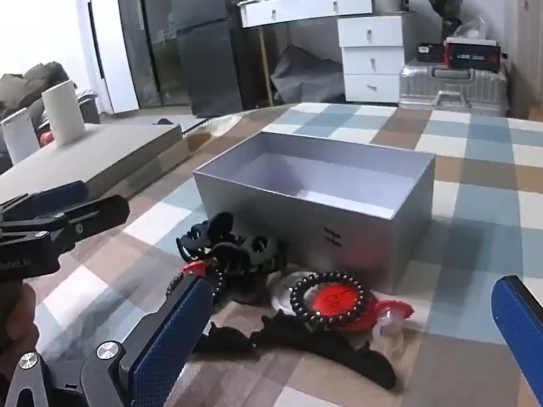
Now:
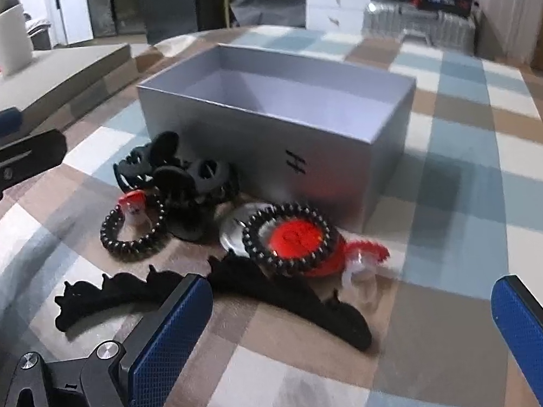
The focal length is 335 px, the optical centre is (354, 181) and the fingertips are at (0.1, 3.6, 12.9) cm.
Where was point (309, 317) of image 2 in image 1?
[344, 363]
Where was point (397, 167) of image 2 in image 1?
[425, 234]
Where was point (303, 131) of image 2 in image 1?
[337, 212]
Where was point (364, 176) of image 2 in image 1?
[388, 247]
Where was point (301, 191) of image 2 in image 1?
[339, 260]
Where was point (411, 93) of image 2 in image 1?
[432, 168]
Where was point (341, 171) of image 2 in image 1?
[370, 244]
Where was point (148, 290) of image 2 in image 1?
[210, 342]
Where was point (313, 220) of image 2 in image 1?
[350, 284]
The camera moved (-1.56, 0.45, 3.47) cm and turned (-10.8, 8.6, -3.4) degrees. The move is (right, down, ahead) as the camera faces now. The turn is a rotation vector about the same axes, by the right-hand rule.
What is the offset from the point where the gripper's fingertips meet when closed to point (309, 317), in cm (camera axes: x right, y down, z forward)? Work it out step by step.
Same point in image 1: (344, 363)
Lens distortion: too large to triangulate
Depth by eye ≈ 14.6 cm
Right of the camera ≈ -2.1 cm
Down from the camera ≈ 6.4 cm
From the fingertips = (right, down, depth) - fingertips = (-2.1, 6.4, 14.6) - (0.1, 3.6, 12.9) = (-2.2, 2.8, 1.7) cm
Is that point where the fingertips would close? no
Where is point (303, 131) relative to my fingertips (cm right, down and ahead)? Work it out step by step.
Same point in image 1: (337, 212)
Lens distortion: small
With the camera's turn undone = (337, 212) rotated by (10.8, -8.6, 3.4) degrees = (286, 146)
Disparity in x = 286 - 303 = -17 px
Pixels from centre = 286 - 354 = -68 px
Depth = (focal length · move right - pixels from centre · move ahead) / disparity = (335 · (-1.56) - (-68) · 3.47) / (-17) = (-522.6 - (-235.96)) / (-17) = -286.64 / (-17) = 16.9 cm
Right of the camera = (x - centre x) · depth / focal length = (303 - 354) · 16.9 / 335 = -2.6 cm
Down from the camera = (y - centre y) · depth / focal length = (131 - 181) · 16.9 / 335 = -2.5 cm
From the fingertips = (right, down, depth) - fingertips = (-2.6, -2.5, 16.9) - (0.1, 3.6, 12.9) = (-2.7, -6.1, 4.0) cm
Is that point where the fingertips would close? no
